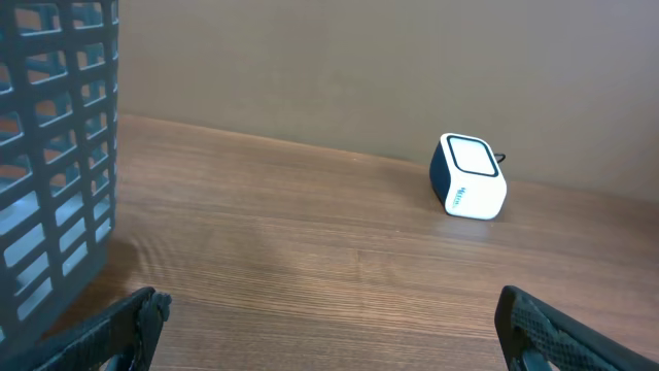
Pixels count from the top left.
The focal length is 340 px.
I'd like to know the distance between the spot at column 412, row 24 and the spot at column 287, row 278. (Unit: millimetres) A rough figure will do. Say it as you would aloud.
four hundred fifty-one millimetres
what is distance between the spot at column 548, row 206 and the spot at column 501, row 273
(Unit: millimetres) A rough figure will do. Say it as you would aloud.
two hundred sixty-nine millimetres
What is the distance between the camera and the spot at column 548, row 206? (Unit: millimetres) A rough figure will do. Say it as you would aloud.
five hundred ninety-one millimetres
Could you estimate how far the spot at column 355, row 61 is from the camera? (Unit: millimetres) A rough figure will do. Say it as you would aloud.
five hundred seventy-two millimetres
distance camera the spot at column 612, row 179
(Unit: millimetres) A rough figure will do. Say it as you would aloud.
six hundred ninety-four millimetres
How big is the depth gap between the spot at column 523, row 138 and the spot at column 501, row 273? (Unit: millimetres) A rough figure will do. Say it as you would aloud.
two hundred forty millimetres
